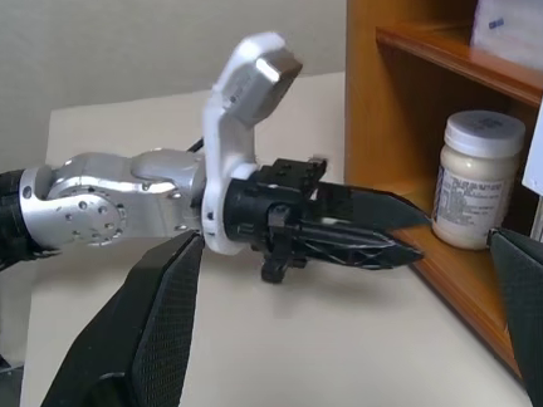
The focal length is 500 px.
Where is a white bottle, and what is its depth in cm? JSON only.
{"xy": [484, 140], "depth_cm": 31.5}
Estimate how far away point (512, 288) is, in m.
0.100
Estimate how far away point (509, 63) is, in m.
0.277
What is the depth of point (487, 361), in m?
0.313
